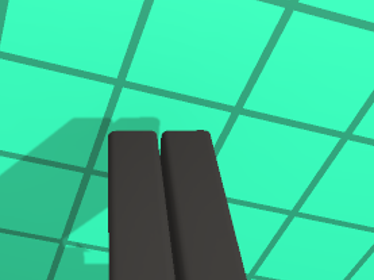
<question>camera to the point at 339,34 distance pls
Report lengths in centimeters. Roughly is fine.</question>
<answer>11 centimeters</answer>
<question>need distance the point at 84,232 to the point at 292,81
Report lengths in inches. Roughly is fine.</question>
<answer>3 inches</answer>
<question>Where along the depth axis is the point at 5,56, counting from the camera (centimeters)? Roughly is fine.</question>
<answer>11 centimeters</answer>
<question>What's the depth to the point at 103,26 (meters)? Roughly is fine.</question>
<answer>0.11 meters</answer>
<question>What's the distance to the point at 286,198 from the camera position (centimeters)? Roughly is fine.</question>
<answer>14 centimeters</answer>
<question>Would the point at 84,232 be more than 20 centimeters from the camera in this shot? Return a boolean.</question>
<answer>false</answer>
